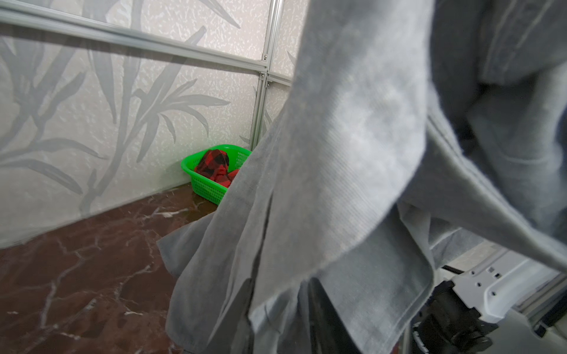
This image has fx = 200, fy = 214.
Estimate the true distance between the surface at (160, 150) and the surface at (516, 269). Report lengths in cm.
81.4 cm
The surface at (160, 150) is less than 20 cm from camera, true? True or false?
False
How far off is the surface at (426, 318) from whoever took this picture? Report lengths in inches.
15.4 in
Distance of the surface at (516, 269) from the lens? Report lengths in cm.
29.5 cm
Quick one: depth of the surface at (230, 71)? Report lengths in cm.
69.5 cm
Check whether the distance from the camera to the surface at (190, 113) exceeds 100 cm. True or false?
False
